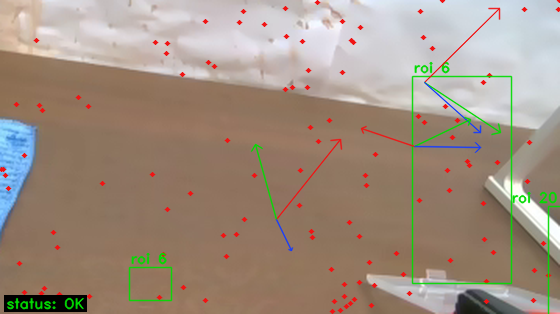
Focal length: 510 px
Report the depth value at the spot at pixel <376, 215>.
473 mm
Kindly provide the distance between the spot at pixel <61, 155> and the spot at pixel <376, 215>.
282 mm
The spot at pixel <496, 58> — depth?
719 mm
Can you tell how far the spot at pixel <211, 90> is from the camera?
601 mm
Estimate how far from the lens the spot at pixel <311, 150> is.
545 mm
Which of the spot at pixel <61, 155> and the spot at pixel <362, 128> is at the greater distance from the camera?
the spot at pixel <362, 128>
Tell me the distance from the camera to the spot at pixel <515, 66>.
732 mm
